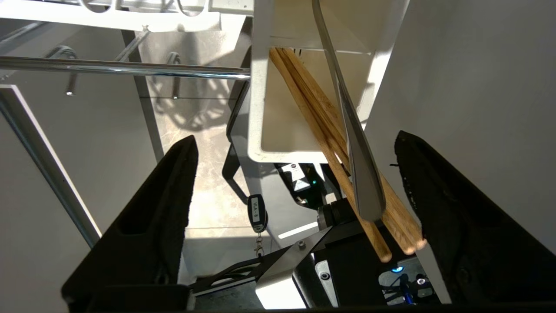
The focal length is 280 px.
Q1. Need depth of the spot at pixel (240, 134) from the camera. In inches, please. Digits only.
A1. 25.8

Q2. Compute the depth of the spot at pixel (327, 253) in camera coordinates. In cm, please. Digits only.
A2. 38.2

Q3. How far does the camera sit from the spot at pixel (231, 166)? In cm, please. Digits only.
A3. 74.2

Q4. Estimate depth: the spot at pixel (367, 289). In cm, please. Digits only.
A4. 33.3

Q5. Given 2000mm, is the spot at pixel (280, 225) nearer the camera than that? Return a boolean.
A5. True

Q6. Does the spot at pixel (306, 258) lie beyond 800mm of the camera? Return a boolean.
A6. False

